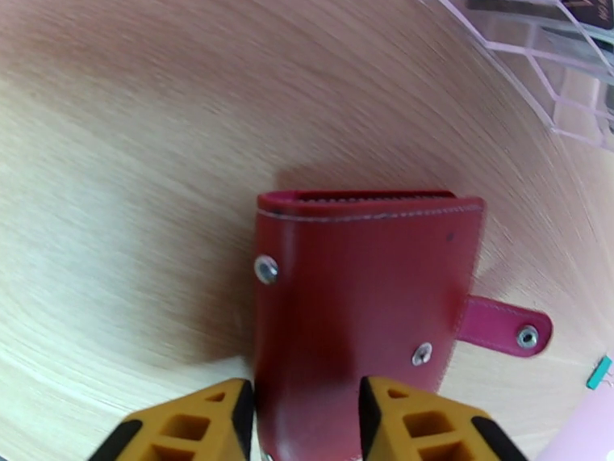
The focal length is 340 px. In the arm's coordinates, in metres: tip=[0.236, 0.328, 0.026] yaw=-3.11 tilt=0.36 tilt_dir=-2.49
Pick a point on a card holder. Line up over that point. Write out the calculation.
Card holder: pixel (372, 293)
Going straight down, the gripper lands at: (310, 393)
Gap right in the image: about 0.018 m
Gap up in the image: about 0.030 m
Image right, in the arm's axes = (cos(yaw), sin(yaw)) = (cos(-3.11), sin(-3.11)) = (-1.000, -0.032)
Image up, in the arm's axes = (-sin(yaw), cos(yaw)) = (0.032, -1.000)
Move = gap right * image right + gap up * image up = 0.018 * (-1.000, -0.032) + 0.030 * (0.032, -1.000) = (-0.017, -0.031) m
New position = tip + move = (0.236, 0.328) + (-0.017, -0.031) = (0.219, 0.297) m
Distance to move = sqrt((-0.017)^2 + (-0.031)^2) = 0.035 m
Already lined up (within 0.02 m)? 0.035 >= 0.02, so no
